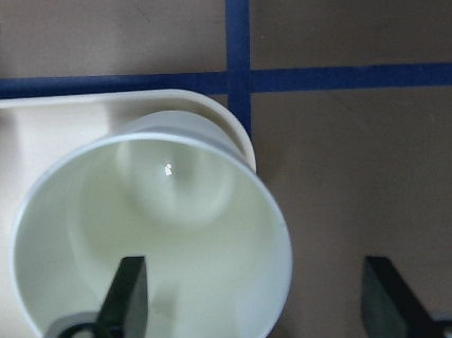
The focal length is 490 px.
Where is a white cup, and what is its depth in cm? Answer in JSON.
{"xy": [164, 190], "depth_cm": 21.7}
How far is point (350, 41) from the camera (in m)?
0.206
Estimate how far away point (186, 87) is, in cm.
21.0
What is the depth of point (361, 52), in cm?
20.7
